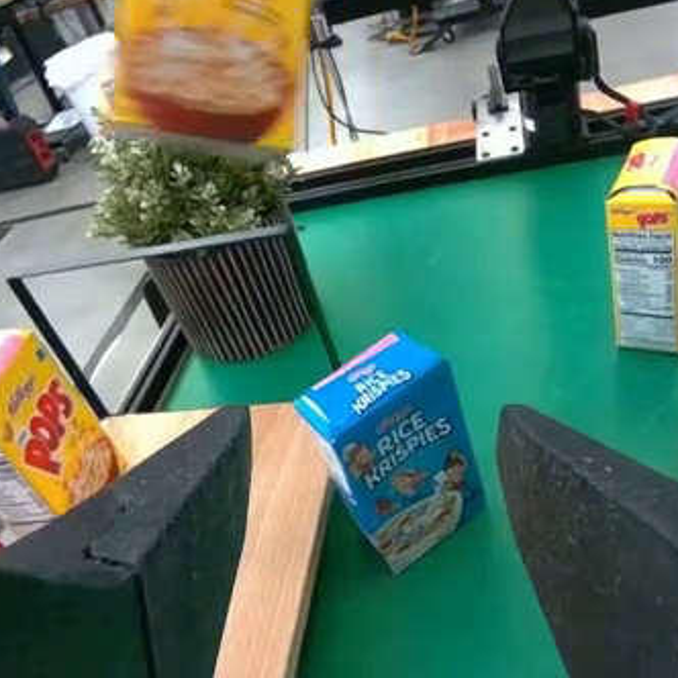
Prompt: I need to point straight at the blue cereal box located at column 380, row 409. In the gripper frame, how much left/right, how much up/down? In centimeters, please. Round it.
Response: right by 2 centimeters; down by 10 centimeters

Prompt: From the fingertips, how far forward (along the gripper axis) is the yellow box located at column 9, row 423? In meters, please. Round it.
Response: around 0.22 meters

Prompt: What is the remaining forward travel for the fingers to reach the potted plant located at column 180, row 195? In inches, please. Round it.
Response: around 16 inches

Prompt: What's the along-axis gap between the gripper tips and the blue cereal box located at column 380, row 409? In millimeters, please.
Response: around 191 millimeters

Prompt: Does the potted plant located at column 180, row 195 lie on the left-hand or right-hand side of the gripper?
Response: left

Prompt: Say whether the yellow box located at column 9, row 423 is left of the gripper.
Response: yep

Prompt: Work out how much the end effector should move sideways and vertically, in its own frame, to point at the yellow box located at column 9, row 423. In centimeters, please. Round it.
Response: left by 18 centimeters; down by 12 centimeters

